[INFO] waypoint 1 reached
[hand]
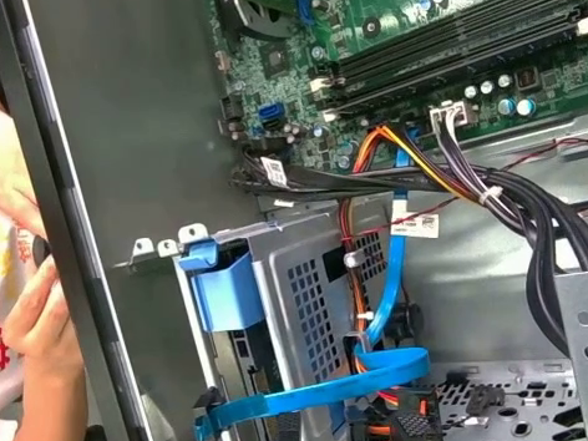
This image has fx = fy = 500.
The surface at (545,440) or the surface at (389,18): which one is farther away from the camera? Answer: The surface at (389,18) is the farther one.
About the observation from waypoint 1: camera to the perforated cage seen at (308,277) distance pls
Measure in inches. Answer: About 9.4 in from the camera.
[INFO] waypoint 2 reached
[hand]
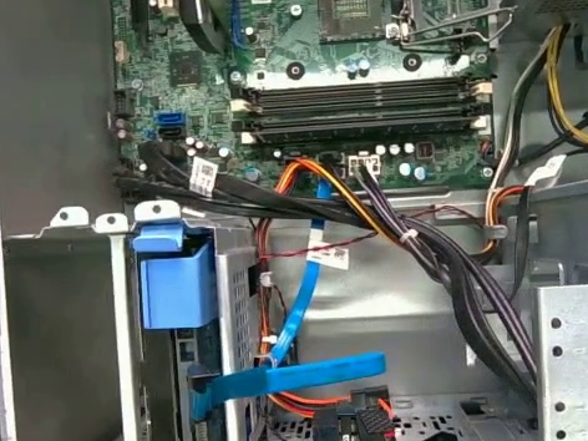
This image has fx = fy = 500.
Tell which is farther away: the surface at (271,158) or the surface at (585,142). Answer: The surface at (271,158) is further away.
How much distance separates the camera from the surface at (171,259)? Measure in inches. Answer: Close to 7.3 in.
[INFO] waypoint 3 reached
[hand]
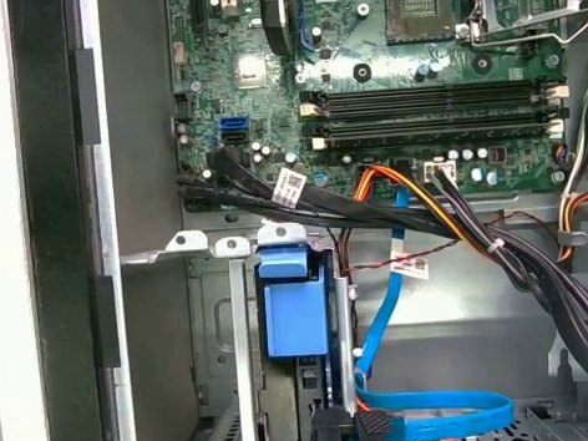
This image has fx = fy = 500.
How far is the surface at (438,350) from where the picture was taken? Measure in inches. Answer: 12.9 in from the camera.
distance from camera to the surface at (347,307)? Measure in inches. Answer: Roughly 7.3 in from the viewpoint.
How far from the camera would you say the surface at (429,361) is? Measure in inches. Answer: Looks like 12.9 in.
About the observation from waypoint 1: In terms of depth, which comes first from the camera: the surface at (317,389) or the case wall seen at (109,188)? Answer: That's the surface at (317,389).
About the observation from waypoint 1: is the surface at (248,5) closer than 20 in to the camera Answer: Yes
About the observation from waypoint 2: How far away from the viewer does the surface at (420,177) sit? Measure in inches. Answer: About 12.1 in.
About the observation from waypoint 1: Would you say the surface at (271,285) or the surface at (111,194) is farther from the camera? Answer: The surface at (111,194) sits farther back.
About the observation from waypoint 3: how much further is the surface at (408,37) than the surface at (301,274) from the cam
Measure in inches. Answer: 5.4 in, approximately.
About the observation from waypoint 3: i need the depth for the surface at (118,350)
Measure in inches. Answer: About 6.7 in from the camera.
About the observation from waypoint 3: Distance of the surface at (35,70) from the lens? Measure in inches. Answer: 6.5 in.
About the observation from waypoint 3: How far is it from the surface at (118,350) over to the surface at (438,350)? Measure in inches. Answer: About 8.9 in, straight-line.
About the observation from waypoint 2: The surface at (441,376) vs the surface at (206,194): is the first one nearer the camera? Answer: No
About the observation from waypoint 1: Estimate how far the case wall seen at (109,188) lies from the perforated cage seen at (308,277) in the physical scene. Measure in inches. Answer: It comes to 4.4 in.
